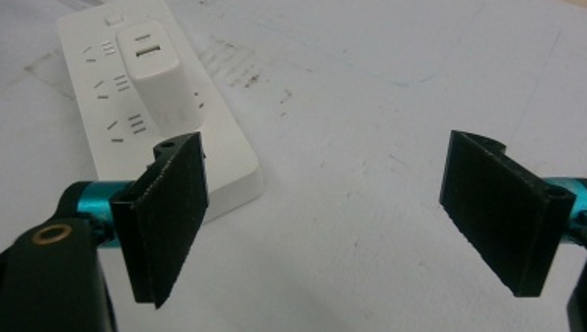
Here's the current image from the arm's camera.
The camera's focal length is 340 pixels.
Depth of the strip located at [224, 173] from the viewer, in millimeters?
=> Roughly 195 millimeters from the viewpoint.
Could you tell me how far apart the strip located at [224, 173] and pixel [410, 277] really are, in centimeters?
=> My estimate is 12.1 centimeters.
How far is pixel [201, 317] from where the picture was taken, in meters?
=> The camera is 0.181 meters from pixel [201, 317].
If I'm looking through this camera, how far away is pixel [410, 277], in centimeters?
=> Roughly 19.0 centimeters from the viewpoint.
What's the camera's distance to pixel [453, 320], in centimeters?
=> It's about 17.7 centimeters away.
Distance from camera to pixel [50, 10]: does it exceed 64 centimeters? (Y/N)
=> N
